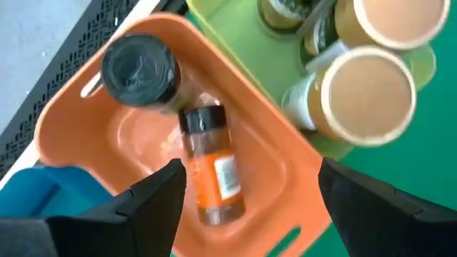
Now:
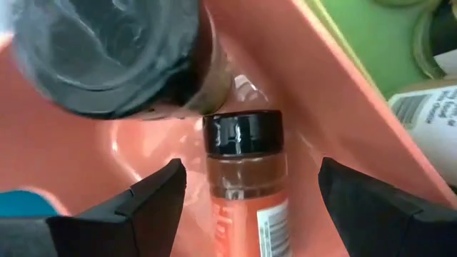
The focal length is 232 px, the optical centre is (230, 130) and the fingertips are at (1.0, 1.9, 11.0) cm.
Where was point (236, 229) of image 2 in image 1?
[204, 174]
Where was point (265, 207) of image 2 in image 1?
[219, 159]
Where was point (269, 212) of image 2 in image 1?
[221, 162]
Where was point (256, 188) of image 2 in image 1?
[212, 148]
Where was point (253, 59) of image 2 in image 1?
[206, 77]
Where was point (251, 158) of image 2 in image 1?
[208, 132]
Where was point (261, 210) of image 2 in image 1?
[216, 161]
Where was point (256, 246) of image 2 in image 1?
[216, 182]
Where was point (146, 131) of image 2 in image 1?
[142, 122]
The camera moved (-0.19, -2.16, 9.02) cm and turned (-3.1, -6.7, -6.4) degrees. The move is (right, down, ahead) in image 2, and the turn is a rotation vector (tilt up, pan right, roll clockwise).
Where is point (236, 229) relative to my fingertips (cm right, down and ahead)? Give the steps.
In image 1: (204, 174)
Lens distortion: small
With the camera's turn undone = (204, 174) rotated by (3.1, 6.7, 6.4) degrees = (227, 159)
Shift in y = 159 - 229 = -70 px
Pixels from centre = 159 - 130 = 29 px
Depth = (focal length * move down - pixels from centre * move ahead) / shift = (232 * (-2.16) - 29 * 9.02) / (-70) = (-501.12 - 261.58) / (-70) = -762.7 / (-70) = 10.9 cm
Right of the camera = (x - centre x) * depth / focal length = (236 - 230) * 10.9 / 232 = 0.3 cm
Down from the camera = (y - centre y) * depth / focal length = (229 - 130) * 10.9 / 232 = 4.7 cm
From the fingertips = (right, down, depth) - fingertips = (0.3, 4.7, 10.9) - (1.0, 1.9, 11.0) = (-0.7, 2.8, -0.1) cm
Would closing now pinch that exact spot? no
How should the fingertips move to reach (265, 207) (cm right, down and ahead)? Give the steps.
In image 1: (219, 159)
Lens distortion: small
With the camera's turn undone = (219, 159) rotated by (3.1, 6.7, 6.4) degrees = (244, 146)
Shift in y = 146 - 207 = -61 px
Pixels from centre = 146 - 130 = 16 px
Depth = (focal length * move down - pixels from centre * move ahead) / shift = (232 * (-2.16) - 16 * 9.02) / (-61) = (-501.12 - 144.32) / (-61) = -645.44 / (-61) = 10.6 cm
Right of the camera = (x - centre x) * depth / focal length = (265 - 230) * 10.6 / 232 = 1.6 cm
Down from the camera = (y - centre y) * depth / focal length = (207 - 130) * 10.6 / 232 = 3.5 cm
From the fingertips = (right, down, depth) - fingertips = (1.6, 3.5, 10.6) - (1.0, 1.9, 11.0) = (0.6, 1.6, -0.4) cm
Would closing now pinch that exact spot? maybe
